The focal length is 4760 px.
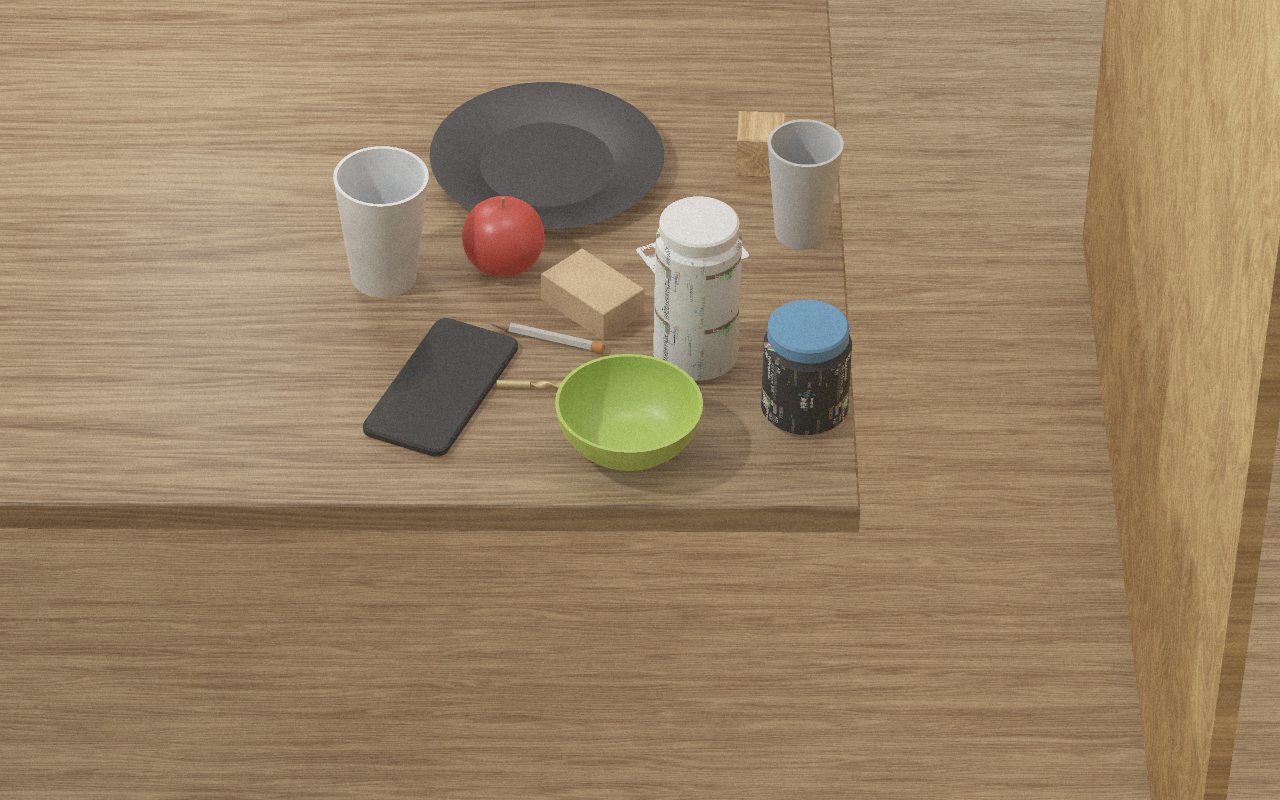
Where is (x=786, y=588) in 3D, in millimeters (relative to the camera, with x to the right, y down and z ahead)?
(146, 188, 4736)

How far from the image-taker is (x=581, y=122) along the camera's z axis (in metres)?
4.300

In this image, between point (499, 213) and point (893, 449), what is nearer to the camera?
point (499, 213)

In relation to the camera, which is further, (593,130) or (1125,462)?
(1125,462)

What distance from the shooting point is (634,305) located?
409.3 centimetres

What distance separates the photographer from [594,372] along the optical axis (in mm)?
3998

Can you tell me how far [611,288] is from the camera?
4.090m

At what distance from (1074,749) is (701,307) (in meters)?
0.808

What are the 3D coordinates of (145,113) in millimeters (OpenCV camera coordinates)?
(-448, -260, 4310)

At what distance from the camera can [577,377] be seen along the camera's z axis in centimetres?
398.7

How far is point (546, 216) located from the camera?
419.1cm

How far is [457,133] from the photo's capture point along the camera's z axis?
4.275 m

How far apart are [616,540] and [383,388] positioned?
0.788 meters

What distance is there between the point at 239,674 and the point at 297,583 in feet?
0.452

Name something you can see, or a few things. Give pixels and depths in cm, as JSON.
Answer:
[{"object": "pencil", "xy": [551, 337], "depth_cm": 407.6}, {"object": "box", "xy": [592, 294], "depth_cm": 408.4}]

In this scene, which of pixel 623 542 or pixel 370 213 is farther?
pixel 623 542

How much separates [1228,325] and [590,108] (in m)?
0.647

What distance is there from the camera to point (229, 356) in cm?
406.3
